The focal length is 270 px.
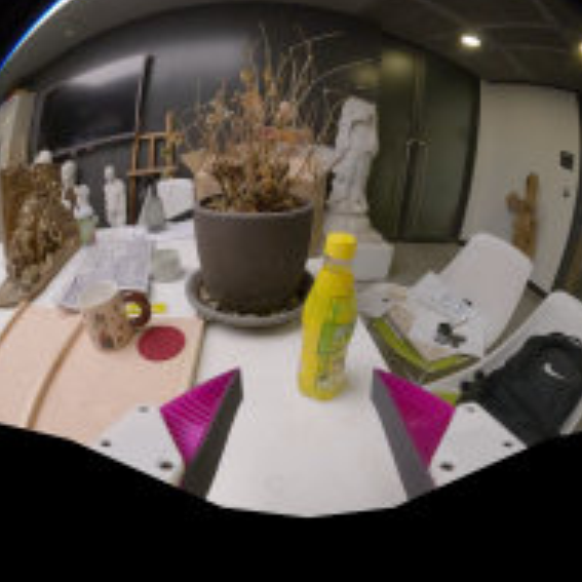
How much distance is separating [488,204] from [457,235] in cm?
69.7

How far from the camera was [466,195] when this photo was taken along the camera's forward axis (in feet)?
9.97

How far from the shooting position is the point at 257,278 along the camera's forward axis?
447 mm

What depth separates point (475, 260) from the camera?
0.99 metres

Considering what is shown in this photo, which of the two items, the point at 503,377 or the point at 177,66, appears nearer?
the point at 503,377

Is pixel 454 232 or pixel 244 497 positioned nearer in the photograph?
pixel 244 497

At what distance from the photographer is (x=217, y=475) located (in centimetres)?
24.2

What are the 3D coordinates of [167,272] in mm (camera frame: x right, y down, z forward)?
(-294, -40, 594)

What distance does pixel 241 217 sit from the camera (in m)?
0.39

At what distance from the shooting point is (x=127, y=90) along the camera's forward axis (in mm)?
1564

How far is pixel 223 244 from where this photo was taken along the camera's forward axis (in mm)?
416

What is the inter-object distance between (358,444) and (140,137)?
8.858ft

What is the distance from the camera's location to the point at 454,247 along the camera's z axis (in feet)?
10.72

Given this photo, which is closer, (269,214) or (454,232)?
(269,214)

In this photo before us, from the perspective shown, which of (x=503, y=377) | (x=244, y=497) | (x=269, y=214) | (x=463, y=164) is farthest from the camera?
(x=463, y=164)

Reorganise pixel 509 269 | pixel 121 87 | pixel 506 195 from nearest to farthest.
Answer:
pixel 509 269
pixel 121 87
pixel 506 195

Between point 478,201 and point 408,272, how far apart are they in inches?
76.88

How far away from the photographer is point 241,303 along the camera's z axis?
48.3 cm

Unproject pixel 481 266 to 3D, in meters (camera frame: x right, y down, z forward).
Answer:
(0.834, -0.095, 0.962)

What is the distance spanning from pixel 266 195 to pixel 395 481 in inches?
18.07

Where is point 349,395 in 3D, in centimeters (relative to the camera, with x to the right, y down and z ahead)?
(8.2, 15.2, 36.1)

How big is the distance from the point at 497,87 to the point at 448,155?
1.52m

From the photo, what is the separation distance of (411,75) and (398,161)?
3.788ft
